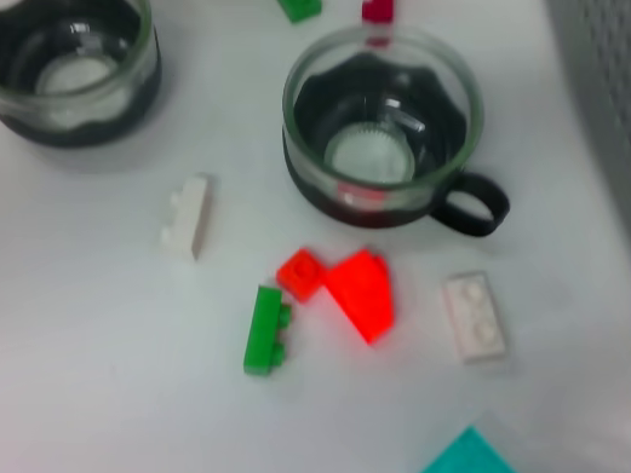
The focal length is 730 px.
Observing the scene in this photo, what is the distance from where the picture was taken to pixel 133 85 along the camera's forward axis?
296 millimetres

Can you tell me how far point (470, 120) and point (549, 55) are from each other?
0.08 metres

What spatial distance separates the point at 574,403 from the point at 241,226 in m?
0.15

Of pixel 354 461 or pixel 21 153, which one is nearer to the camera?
pixel 354 461

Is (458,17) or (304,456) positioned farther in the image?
(458,17)

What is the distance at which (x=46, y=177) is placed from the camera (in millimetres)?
317

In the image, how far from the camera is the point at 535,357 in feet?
0.97

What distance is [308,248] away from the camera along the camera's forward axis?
1.015ft

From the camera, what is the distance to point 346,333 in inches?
11.66

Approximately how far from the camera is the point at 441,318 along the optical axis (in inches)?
11.82

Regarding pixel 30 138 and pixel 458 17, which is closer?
pixel 30 138

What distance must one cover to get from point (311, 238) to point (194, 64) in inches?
4.05

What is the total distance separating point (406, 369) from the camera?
0.955 ft

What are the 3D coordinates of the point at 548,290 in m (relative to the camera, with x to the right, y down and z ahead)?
(0.096, 0.023, 0.306)

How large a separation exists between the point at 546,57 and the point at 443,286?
12.7 cm

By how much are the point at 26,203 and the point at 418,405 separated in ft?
0.60

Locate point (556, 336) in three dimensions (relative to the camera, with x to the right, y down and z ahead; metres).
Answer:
(0.097, 0.041, 0.299)

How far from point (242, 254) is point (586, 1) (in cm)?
17.6

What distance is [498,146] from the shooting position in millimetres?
332

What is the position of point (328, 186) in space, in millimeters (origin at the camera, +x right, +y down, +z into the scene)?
(5, -19, 286)

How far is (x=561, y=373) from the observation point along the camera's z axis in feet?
0.96
